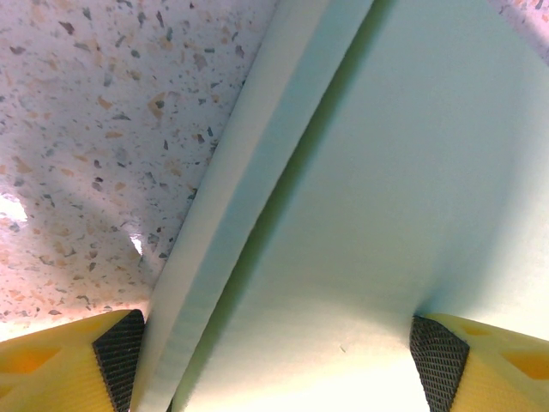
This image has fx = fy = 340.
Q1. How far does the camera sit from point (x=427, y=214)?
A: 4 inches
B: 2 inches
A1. A

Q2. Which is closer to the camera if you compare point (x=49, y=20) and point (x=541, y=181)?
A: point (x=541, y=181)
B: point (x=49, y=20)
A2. B

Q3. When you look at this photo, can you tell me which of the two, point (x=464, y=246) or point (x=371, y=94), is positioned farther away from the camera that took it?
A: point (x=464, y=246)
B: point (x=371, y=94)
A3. A

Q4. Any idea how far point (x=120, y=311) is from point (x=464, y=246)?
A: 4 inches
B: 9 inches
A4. A

